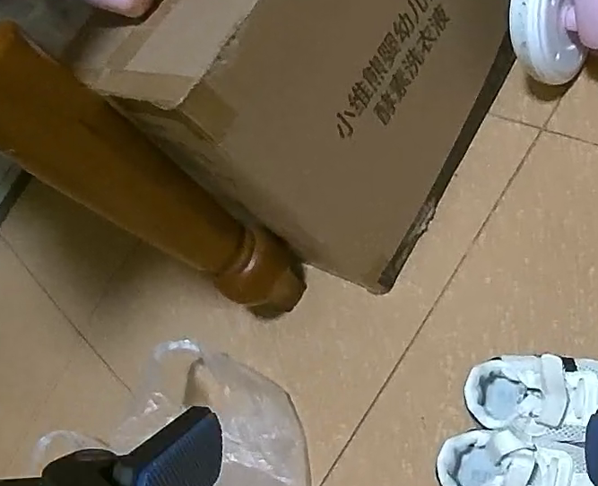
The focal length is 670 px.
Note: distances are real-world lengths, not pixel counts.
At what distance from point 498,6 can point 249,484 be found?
1.770 feet

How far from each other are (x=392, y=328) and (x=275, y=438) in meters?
0.154

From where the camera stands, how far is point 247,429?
62.0 cm

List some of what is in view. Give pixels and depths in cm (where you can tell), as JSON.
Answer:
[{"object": "crumpled clear plastic bag", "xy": [248, 448]}, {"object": "turned wooden table leg", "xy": [52, 108], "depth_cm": 48.0}, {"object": "cardboard box", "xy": [338, 54], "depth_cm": 53.0}]

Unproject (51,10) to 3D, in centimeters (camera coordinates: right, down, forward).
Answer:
(-31.8, -28.8, 77.1)

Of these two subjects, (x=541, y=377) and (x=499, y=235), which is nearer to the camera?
(x=541, y=377)

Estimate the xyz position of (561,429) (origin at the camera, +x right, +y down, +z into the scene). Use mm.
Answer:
(191, 139, 455)

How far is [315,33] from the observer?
50.9 centimetres

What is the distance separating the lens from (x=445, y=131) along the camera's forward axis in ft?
2.147

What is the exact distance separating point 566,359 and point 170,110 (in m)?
0.347

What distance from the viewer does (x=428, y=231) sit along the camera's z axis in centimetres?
66.4

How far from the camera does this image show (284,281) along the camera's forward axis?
0.691 m

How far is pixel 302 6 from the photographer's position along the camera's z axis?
49.3cm

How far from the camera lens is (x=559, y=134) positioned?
0.630 meters

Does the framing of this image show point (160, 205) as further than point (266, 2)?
Yes

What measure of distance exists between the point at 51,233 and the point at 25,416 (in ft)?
1.091

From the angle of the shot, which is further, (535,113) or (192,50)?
(535,113)

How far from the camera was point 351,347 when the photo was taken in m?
0.652
